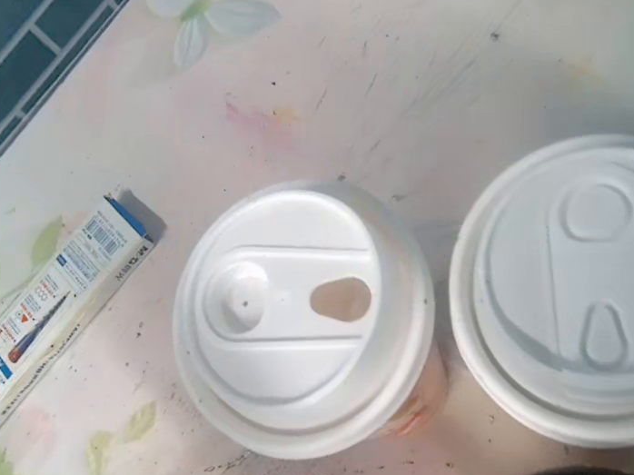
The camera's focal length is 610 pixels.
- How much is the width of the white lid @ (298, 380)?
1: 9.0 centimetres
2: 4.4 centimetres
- 1
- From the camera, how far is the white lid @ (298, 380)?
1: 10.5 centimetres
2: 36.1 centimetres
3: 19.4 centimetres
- 3
